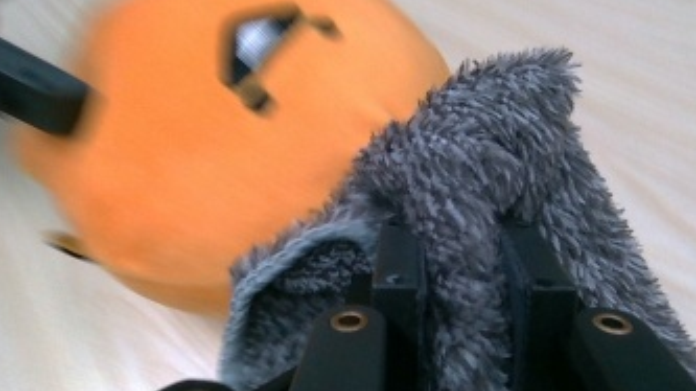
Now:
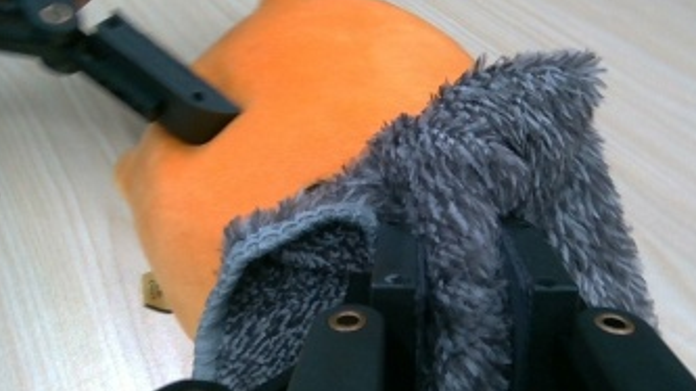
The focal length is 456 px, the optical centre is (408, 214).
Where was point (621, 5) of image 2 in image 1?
out of view
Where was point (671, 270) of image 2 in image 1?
[651, 196]
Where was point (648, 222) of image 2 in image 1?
[622, 151]
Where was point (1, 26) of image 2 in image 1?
moved
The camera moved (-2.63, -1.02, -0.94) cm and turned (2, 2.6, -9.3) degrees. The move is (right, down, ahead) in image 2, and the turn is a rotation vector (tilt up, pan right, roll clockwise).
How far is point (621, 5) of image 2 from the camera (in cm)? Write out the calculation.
Same point in image 1: out of view, so can't triangulate
Depth ≈ 35.4 cm
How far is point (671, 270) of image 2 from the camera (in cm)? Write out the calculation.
Same point in image 1: (651, 196)
Lens distortion: small
With the camera's turn undone = (651, 196) rotated by (-2, -2.6, 9.3) degrees = (624, 249)
Shift in x = 624 - 671 = -47 px
Pixels from centre = 624 - 408 = 216 px
Depth = (focal length · move right - pixels from centre · move ahead) / shift = (456 · (-2.63) - 216 · (-0.94)) / (-47) = (-1199.28 - (-203.04)) / (-47) = -996.24 / (-47) = 21.2 cm
